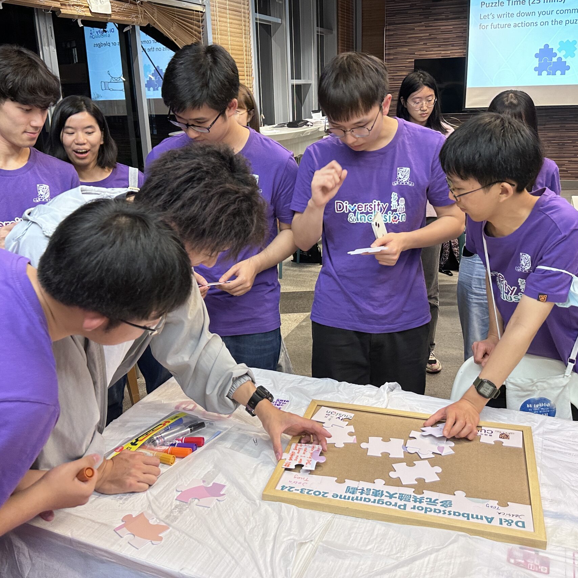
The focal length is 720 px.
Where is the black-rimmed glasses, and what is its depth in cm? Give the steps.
Position in the image: (191, 126)
Opposite edges: (167, 120), (213, 125)
Apparent size = √((213 - 167)² + (125 - 120)²) = 46 px
True size ≈ 12.9 cm
Depth = focal length × true size / apparent size = 720 × 12.9 / 46 = 201.9 cm
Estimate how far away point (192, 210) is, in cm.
137.0
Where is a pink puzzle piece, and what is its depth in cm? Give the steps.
Position in the image: (140, 530)
Opposite edges: (116, 526), (168, 529)
Apparent size = √((168 - 116)² + (529 - 526)²) = 52 px
True size ≈ 9.7 cm
Depth = focal length × true size / apparent size = 720 × 9.7 / 52 = 134.3 cm
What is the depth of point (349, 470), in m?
1.450
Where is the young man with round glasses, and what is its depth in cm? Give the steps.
Position in the image: (346, 214)
Opposite edges: (364, 55), (375, 383)
Apparent size = √((375 - 364)² + (383 - 55)²) = 328 px
True size ≈ 90.8 cm
Depth = focal length × true size / apparent size = 720 × 90.8 / 328 = 199.3 cm
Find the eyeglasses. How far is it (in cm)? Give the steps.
Position in the image: (477, 189)
Opposite edges: (450, 193), (515, 182)
Apparent size = √((515 - 450)² + (193 - 182)²) = 66 px
True size ≈ 15.8 cm
Depth = focal length × true size / apparent size = 720 × 15.8 / 66 = 172.4 cm
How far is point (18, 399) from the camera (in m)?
1.057
